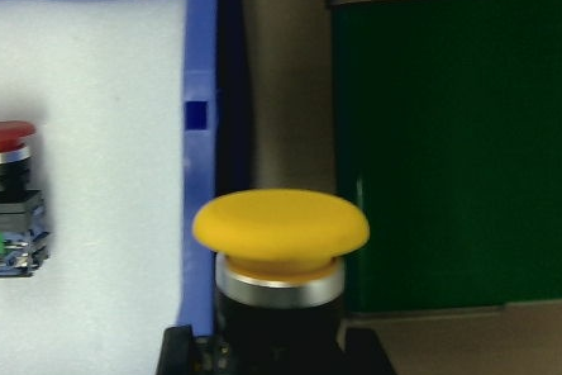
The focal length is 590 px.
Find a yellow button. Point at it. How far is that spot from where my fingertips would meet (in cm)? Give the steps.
Where the fingertips would meet: at (277, 361), depth ≈ 16.0 cm
Yellow button: at (281, 233), depth ≈ 13.5 cm
Ahead = object depth - fingertip depth = 13.5 - 16.0 = -2.5 cm
Right of the fingertips ≈ -0.1 cm
Down from the fingertips ≈ -3.8 cm
Distance = sqrt(ahead^2 + right^2 + down^2) = sqrt((-2.5)^2 + (-0.1)^2 + (-3.8)^2) = 4.5 cm
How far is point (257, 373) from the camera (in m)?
0.131
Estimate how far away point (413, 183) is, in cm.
28.5
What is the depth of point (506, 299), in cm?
29.1
